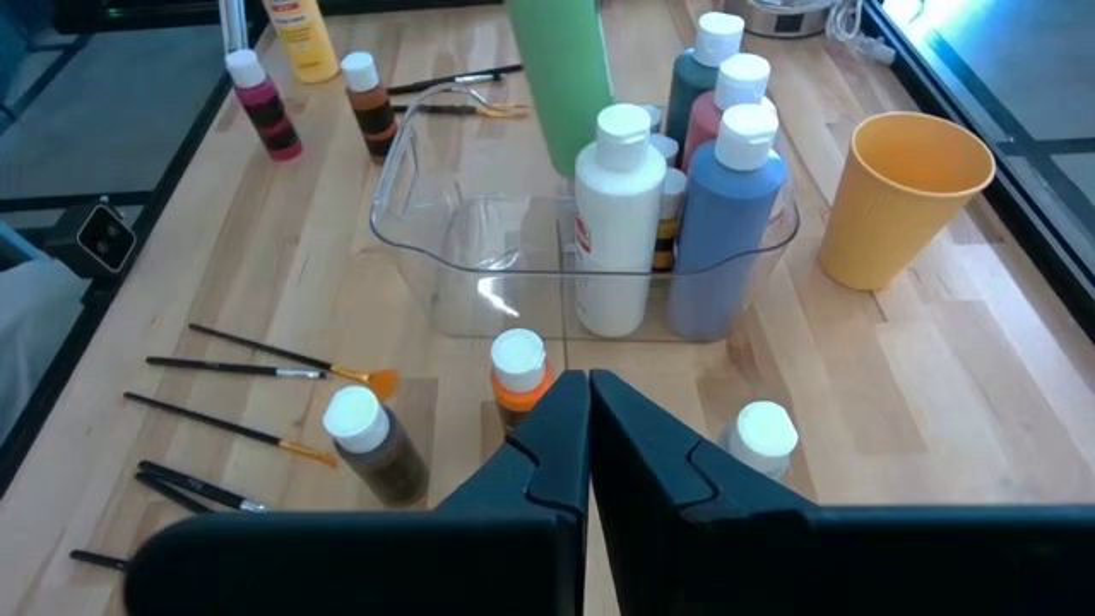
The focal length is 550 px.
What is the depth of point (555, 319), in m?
0.39
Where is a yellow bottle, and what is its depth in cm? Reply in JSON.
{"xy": [310, 69], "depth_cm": 61.0}
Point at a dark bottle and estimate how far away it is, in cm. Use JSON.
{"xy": [373, 445], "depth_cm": 26.7}
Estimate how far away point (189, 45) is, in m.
2.34
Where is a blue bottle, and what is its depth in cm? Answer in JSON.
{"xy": [736, 171], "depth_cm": 28.0}
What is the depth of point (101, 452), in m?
0.36
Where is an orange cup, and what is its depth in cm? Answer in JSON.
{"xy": [921, 163], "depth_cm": 37.4}
